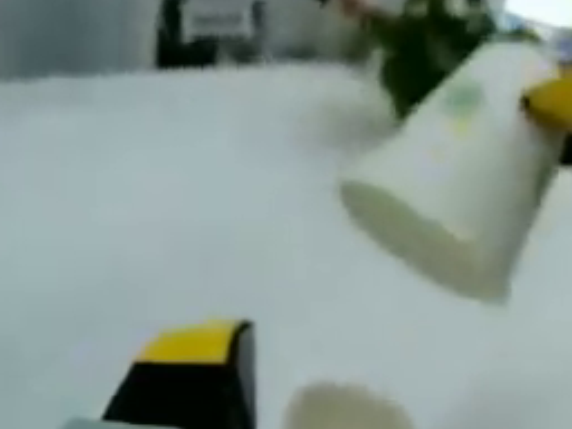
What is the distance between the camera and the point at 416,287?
0.529m

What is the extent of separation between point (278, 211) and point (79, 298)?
0.990 ft

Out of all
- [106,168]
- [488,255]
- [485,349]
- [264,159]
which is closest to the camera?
[488,255]

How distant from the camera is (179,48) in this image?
9.453 ft

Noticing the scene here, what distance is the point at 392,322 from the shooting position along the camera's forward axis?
475 mm

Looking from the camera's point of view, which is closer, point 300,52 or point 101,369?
point 101,369

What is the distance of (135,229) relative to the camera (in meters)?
0.573

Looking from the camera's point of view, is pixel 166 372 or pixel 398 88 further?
pixel 398 88

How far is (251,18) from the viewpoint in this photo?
291.4cm

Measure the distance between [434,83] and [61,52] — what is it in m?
0.862

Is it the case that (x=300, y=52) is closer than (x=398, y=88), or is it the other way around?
(x=398, y=88)

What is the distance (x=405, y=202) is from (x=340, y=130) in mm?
826

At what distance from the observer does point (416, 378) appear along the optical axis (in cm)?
40.9

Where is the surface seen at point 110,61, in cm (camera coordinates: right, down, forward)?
(-45.6, -33.5, 108.1)

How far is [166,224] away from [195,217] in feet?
0.137

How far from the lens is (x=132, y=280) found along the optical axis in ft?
1.627

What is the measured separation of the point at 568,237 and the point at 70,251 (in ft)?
2.266

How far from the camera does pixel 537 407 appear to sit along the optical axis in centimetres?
36.8

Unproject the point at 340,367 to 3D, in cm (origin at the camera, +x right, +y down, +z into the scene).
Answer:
(4.1, 14.0, 42.2)

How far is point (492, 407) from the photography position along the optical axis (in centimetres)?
37.4

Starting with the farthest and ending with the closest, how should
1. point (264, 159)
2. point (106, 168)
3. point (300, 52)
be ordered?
point (300, 52) → point (264, 159) → point (106, 168)

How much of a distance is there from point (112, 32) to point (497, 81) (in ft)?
3.648

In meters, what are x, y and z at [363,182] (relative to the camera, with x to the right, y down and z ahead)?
(0.025, -0.010, 0.152)
